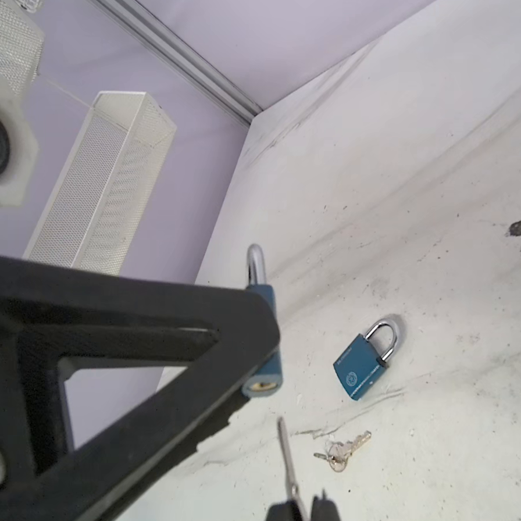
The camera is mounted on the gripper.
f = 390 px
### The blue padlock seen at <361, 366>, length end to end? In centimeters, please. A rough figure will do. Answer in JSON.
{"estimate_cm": 6}

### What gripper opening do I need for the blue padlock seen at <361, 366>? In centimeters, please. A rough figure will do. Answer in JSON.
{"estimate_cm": 4}

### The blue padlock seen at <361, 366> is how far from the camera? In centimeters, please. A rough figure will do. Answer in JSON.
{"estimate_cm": 30}

